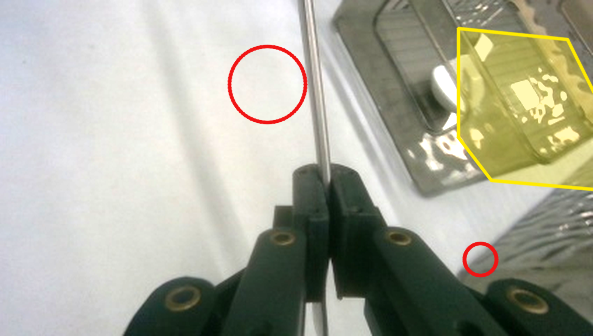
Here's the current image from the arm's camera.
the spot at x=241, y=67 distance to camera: 19 centimeters
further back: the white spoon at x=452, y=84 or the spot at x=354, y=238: the white spoon at x=452, y=84
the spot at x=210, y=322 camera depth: 5 centimeters
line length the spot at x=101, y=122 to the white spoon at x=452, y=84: 18 centimeters
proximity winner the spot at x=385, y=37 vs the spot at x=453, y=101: the spot at x=453, y=101
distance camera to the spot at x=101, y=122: 15 centimeters
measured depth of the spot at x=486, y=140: 15 centimeters
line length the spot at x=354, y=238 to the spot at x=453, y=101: 12 centimeters
